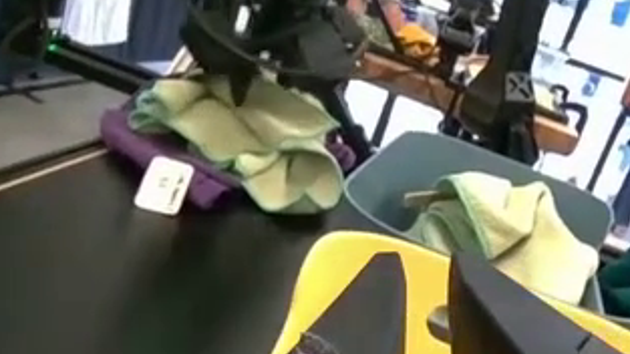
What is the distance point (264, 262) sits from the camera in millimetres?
512

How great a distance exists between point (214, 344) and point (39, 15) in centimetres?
58.8

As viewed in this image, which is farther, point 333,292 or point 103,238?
point 103,238

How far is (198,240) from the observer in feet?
1.70

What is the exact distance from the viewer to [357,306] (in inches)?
3.31

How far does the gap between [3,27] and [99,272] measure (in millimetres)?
549

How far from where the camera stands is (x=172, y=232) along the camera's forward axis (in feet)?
1.70

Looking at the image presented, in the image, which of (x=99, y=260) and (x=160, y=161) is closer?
(x=99, y=260)

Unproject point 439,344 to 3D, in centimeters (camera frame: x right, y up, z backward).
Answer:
(6.2, -8.3, -32.0)

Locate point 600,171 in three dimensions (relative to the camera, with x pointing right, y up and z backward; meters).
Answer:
(1.384, 0.024, -3.055)

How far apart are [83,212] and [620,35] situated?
2968 mm

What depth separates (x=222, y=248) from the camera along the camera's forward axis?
51.6 cm

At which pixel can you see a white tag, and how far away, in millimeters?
(166, 188), 559 millimeters

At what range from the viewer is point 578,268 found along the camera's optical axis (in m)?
0.45

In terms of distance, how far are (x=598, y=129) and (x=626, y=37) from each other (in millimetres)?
446

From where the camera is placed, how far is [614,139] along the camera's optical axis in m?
2.98

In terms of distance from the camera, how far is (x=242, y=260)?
1.651ft

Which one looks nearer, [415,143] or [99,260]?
[99,260]
